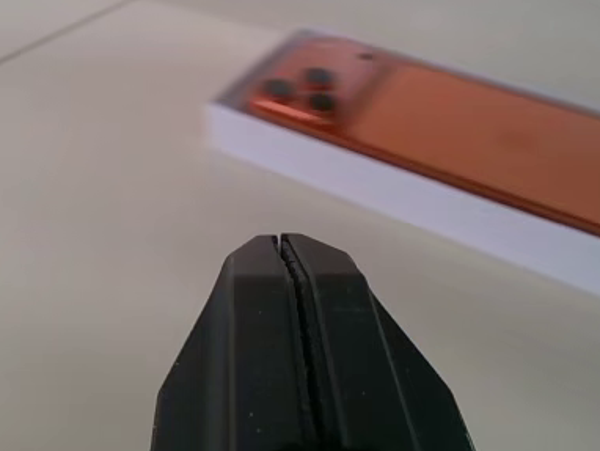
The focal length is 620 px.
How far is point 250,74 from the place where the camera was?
0.259m

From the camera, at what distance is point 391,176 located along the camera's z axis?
0.734 feet

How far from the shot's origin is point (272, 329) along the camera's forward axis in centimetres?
6.9

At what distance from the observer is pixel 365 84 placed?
25.8cm

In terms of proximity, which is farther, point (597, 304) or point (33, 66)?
point (33, 66)

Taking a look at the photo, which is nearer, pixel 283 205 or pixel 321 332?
pixel 321 332

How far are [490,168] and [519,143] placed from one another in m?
0.021

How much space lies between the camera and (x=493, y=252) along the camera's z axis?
227 millimetres

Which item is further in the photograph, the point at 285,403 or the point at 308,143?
the point at 308,143

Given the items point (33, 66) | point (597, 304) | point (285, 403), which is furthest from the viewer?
point (33, 66)

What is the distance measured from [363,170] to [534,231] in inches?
2.35

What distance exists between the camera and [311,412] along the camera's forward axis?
62 millimetres

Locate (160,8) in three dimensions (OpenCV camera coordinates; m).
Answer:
(-0.081, -0.127, 0.351)

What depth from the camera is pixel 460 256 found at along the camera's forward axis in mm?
226

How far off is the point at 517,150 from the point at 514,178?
0.055 feet

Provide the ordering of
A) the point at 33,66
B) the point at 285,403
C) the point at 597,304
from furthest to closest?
1. the point at 33,66
2. the point at 597,304
3. the point at 285,403

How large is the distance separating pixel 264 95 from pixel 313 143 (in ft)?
0.103

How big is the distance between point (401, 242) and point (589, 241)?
59 mm

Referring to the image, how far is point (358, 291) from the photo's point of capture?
0.076m

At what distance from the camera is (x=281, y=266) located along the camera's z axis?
80 millimetres

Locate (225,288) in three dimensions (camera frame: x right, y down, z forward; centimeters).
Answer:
(-0.9, 0.8, 7.5)

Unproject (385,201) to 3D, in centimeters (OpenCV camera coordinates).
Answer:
(3.1, -0.9, 23.5)
